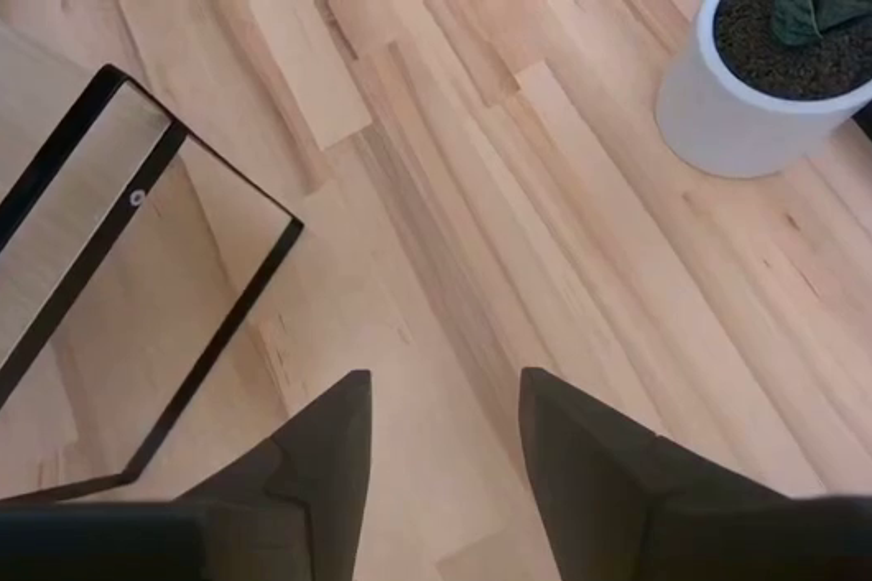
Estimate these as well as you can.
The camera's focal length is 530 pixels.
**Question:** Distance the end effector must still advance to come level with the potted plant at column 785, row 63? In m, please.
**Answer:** 0.189

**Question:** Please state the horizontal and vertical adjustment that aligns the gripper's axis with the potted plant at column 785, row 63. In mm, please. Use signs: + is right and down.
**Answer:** [+179, -74]

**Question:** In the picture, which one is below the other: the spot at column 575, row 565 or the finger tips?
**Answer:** the spot at column 575, row 565

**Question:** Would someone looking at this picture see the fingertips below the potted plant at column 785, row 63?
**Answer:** yes

